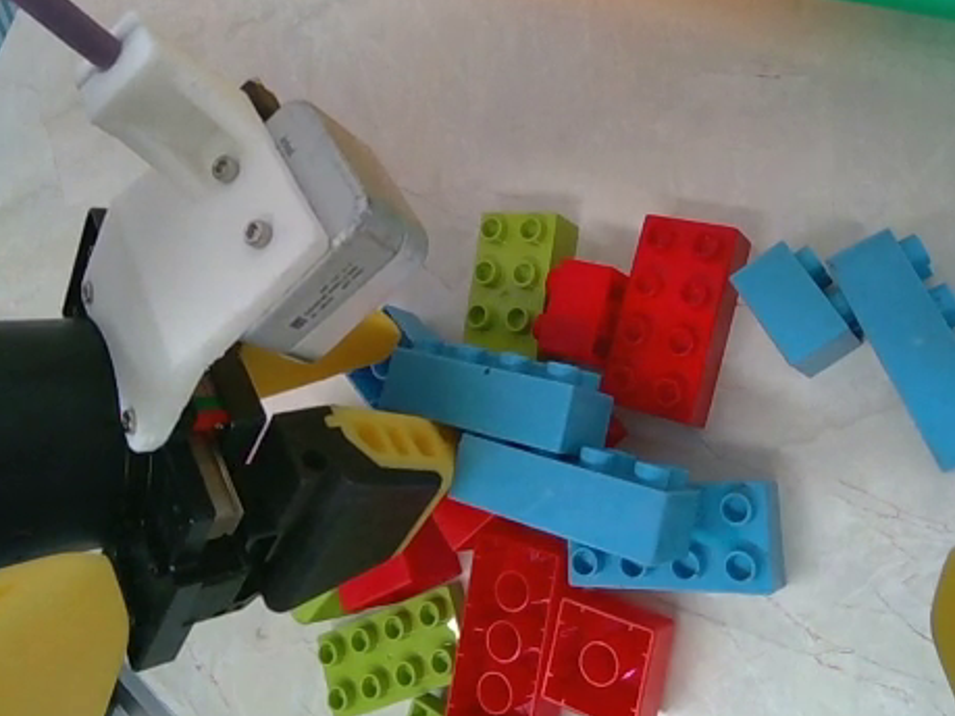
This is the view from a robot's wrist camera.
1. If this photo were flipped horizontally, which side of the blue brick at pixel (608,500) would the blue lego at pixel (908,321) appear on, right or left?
Left.
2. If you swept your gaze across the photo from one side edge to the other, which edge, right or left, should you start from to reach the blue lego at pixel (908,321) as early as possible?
Right.
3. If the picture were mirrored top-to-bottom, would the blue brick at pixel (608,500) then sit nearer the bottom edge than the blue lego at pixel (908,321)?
No.
